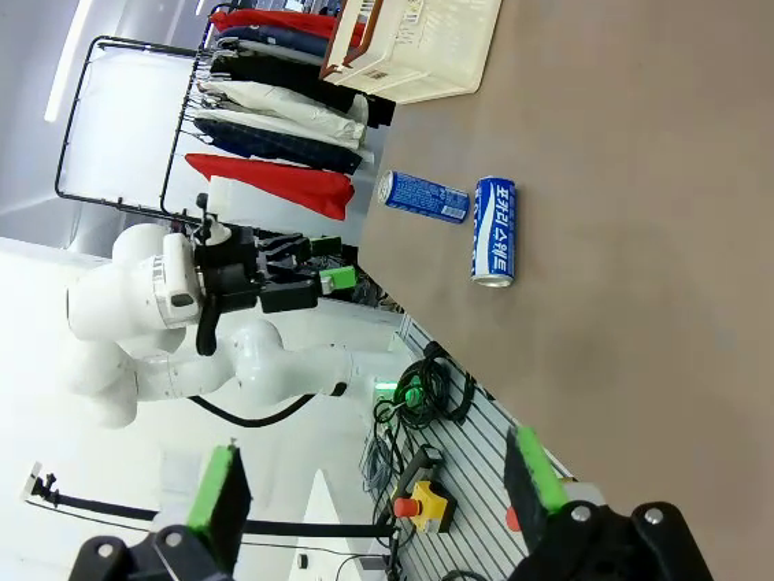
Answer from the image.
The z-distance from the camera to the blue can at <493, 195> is 594 mm.
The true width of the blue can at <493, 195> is 51 mm.
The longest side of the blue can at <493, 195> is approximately 137 mm.
